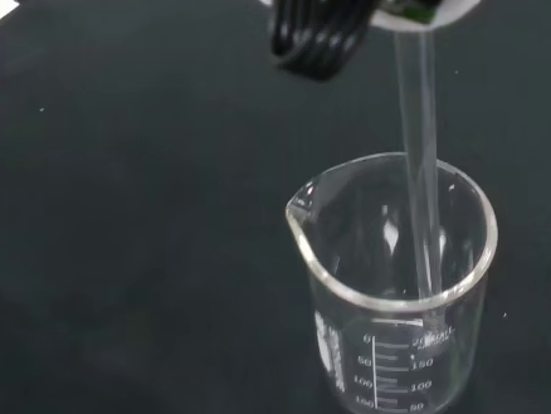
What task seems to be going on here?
A clear rod seems to be held in a glass beaker, perhaps to stir it.
In this picture, how far from the camera is the spot at <498, 111>? Report lengths in centimeters.
42.1
Which one's nearer, the rod at <422, 185> or the spot at <62, 196>?
rod at <422, 185>
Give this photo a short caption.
Clear rod in a glass beaker
Camera-to-spot at <374, 61> range? Report lengths in centimeters.
45.9
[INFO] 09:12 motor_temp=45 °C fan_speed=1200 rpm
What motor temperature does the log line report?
The log line reports a motor temperature of 45 °C.
Need depth of the spot at <238, 101> from the camera. Report lengths in centimeters.
45.1
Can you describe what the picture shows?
A clear glass beaker with white markings sits on a dark surface, with a see-through rod reaching down into it and some black cable at the top edge.
